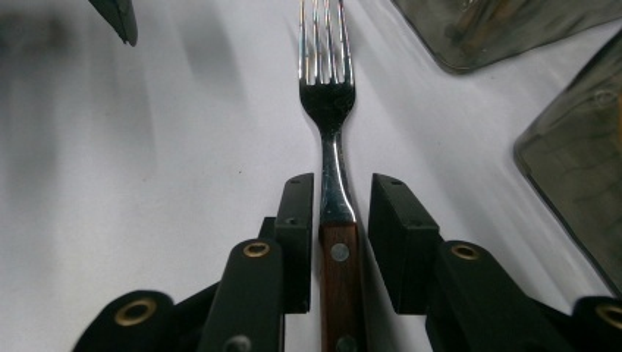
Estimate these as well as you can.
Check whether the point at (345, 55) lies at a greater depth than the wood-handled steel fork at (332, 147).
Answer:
yes
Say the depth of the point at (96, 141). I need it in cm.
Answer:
It's 14.0 centimetres away.
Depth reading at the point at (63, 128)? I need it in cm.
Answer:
Maybe 14.4 centimetres.
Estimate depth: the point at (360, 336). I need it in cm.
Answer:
Maybe 8.7 centimetres.
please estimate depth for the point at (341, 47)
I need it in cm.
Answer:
Roughly 15.1 centimetres.
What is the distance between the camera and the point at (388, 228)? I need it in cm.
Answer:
The camera is 7.9 centimetres from the point at (388, 228).
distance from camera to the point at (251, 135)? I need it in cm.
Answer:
About 13.5 centimetres.
